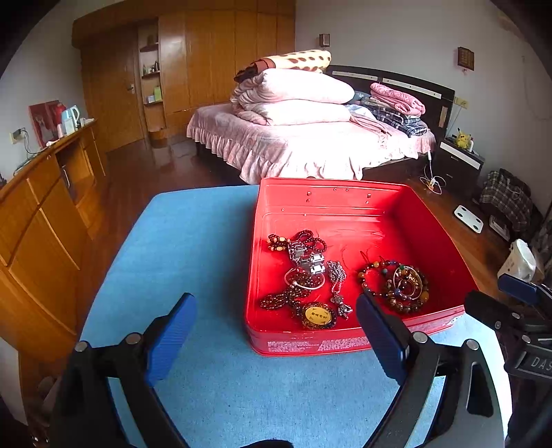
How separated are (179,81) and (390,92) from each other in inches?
106.77

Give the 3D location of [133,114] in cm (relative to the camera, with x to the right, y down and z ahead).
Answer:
(-231.5, -196.2, 244.2)

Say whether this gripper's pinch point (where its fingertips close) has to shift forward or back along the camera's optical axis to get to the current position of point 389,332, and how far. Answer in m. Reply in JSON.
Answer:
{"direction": "back", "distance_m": 0.059}

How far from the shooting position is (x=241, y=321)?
0.688 feet

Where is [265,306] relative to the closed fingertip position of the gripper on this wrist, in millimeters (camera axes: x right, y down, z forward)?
(-11, 39, 81)

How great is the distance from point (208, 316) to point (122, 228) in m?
1.352

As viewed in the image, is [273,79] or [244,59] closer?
[273,79]

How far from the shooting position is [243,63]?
2497 millimetres

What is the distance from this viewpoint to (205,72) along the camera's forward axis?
2318mm

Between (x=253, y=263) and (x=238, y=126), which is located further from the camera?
(x=238, y=126)

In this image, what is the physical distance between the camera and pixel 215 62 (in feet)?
7.486

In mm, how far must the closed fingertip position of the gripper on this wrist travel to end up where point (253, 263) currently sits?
69

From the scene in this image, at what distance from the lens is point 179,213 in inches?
13.71

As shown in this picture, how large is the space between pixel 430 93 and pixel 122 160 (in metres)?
3.863

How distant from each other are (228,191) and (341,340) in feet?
1.093

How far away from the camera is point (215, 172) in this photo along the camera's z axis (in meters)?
1.751

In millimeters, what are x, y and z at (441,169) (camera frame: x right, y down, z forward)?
(1591, -634, 1509)

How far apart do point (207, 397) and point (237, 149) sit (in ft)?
3.866

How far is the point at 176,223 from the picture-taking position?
1.076ft

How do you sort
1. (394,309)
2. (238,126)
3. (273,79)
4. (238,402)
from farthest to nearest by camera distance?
1. (238,126)
2. (273,79)
3. (394,309)
4. (238,402)

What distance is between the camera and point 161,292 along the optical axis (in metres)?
0.230

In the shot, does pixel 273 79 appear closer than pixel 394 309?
No

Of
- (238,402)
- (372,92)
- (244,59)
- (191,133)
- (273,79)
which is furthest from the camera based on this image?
(244,59)

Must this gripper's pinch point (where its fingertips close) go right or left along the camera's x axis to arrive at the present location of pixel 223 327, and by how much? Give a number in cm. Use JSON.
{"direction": "left", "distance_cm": 5.5}

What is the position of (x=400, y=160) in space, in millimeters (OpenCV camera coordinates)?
(939, -560, 1332)

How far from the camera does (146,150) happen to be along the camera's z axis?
7.884 feet

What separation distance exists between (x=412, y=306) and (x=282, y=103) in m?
1.059
